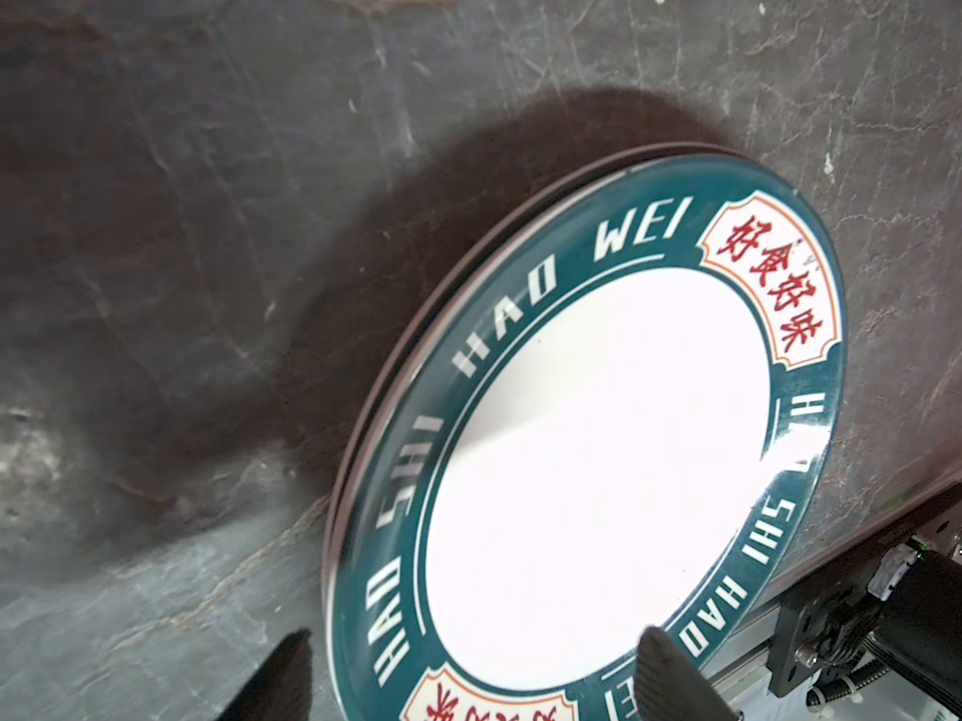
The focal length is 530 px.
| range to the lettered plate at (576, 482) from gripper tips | 2.6 in |
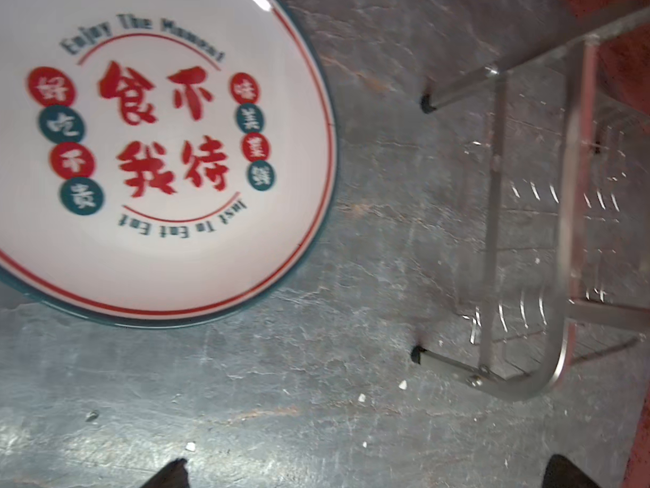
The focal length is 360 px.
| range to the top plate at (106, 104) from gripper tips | 8.4 in |
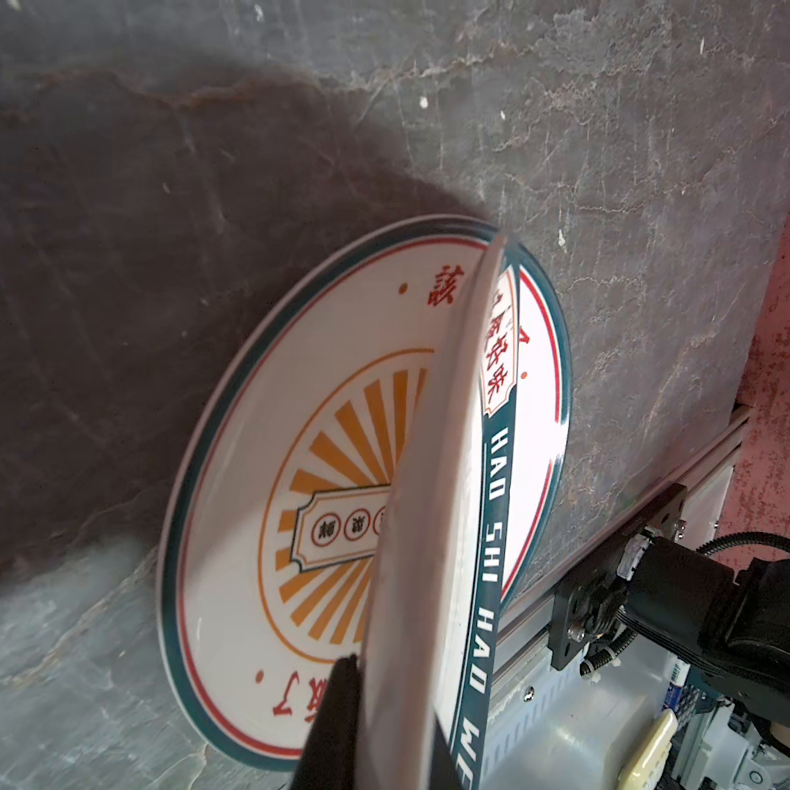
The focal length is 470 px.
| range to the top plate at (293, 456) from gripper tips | 2.5 in |
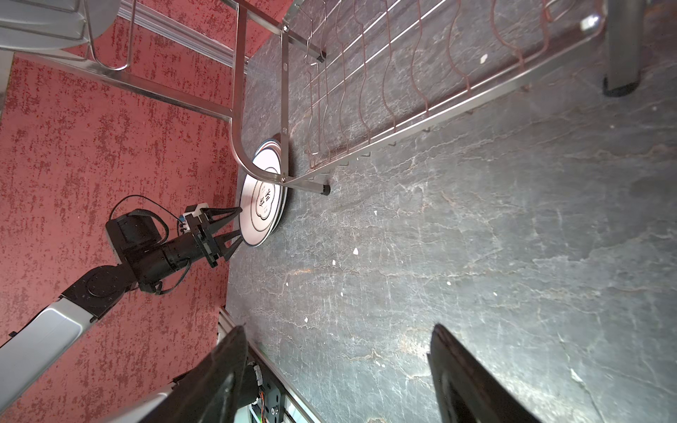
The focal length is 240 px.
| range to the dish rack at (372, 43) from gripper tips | 14.3 in |
